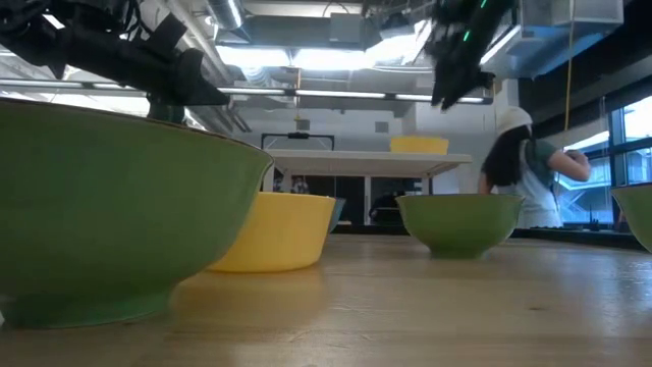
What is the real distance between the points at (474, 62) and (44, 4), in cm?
63.1
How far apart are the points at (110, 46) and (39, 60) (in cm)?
9.5
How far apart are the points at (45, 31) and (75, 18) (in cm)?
3.7
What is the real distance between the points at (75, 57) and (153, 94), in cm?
9.3
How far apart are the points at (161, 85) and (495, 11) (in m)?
0.55
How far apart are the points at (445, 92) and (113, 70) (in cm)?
53.2
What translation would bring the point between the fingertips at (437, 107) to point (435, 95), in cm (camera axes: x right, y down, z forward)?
-1.1, -1.8, -2.3
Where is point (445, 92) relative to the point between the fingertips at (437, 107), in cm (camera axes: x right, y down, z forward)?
0.3, -2.0, -3.6
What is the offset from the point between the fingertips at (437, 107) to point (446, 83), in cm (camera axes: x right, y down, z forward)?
0.1, -3.4, -4.7
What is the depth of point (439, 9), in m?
0.65
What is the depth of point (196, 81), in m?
0.42
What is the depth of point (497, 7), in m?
0.57
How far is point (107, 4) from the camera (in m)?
0.41
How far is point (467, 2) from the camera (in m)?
0.61
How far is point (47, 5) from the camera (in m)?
0.38
